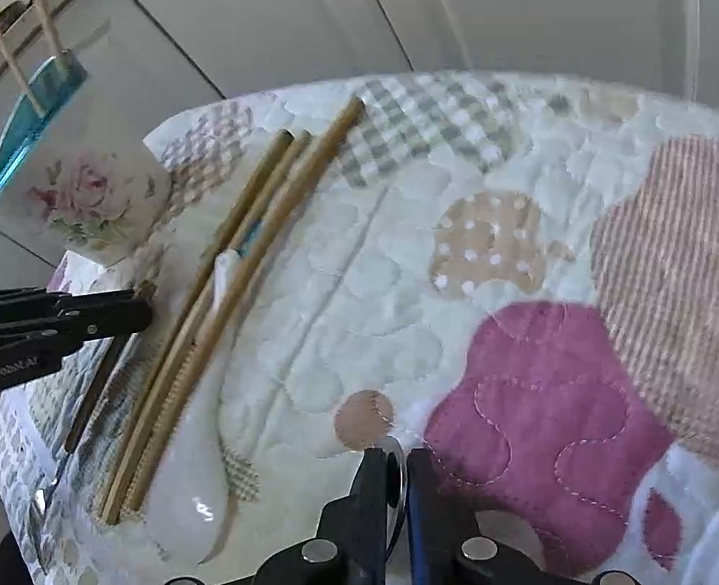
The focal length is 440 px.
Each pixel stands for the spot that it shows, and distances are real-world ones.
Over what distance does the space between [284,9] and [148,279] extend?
51.8 cm

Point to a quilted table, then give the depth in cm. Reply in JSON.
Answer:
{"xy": [703, 186], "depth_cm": 13.1}

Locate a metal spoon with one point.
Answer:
(396, 476)

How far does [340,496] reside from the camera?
0.139 m

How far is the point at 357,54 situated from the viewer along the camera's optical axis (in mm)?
607

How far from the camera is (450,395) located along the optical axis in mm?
140

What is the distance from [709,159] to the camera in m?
0.133

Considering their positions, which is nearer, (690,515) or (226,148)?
(690,515)

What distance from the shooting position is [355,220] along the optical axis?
0.200m

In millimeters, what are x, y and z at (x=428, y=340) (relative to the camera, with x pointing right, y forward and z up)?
(24, 154, -17)

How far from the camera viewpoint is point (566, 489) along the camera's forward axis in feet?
0.355

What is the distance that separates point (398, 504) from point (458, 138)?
0.159 metres

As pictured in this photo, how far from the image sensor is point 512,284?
15.0 cm

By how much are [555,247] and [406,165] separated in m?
0.084

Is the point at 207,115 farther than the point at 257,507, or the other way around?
the point at 207,115

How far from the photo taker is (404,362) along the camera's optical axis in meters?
0.154

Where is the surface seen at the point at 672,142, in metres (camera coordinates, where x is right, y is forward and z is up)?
(0.129, 0.145, 0.069)

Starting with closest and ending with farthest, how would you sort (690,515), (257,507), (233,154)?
(690,515) < (257,507) < (233,154)

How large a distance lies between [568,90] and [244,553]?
0.810 ft
